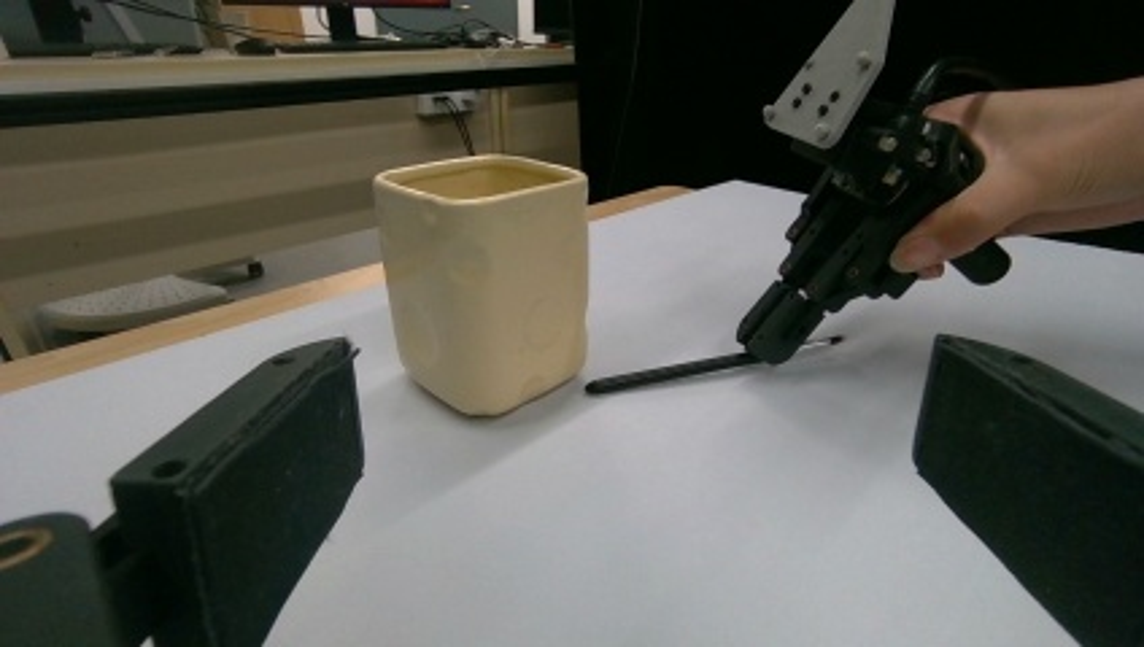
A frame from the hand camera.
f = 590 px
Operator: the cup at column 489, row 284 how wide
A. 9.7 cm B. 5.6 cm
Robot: A. 9.7 cm
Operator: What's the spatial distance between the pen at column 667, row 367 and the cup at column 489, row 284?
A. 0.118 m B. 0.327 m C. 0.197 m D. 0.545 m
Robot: A. 0.118 m
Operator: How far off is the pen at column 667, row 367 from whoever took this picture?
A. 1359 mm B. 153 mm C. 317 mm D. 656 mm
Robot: C. 317 mm
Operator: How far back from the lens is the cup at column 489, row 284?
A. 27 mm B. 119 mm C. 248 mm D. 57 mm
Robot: C. 248 mm
